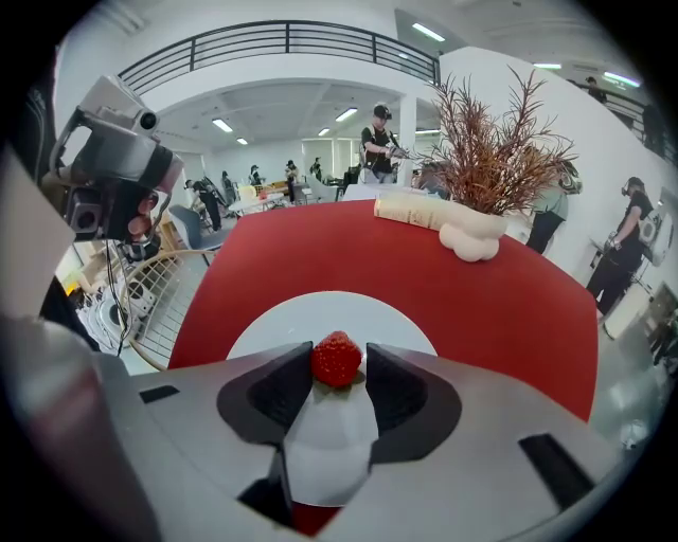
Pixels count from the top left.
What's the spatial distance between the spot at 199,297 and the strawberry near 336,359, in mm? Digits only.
186
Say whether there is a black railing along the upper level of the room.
Yes, a black railing runs along the upper level.
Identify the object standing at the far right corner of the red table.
It is a white vase holding dry, reddish-brown branches.
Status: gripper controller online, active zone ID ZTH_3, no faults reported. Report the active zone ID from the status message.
The active zone ID is ZTH_3.
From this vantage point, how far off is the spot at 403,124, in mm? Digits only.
2311
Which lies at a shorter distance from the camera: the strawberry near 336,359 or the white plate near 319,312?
strawberry
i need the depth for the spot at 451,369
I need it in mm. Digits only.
60
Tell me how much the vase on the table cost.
Can't tell from the photo.
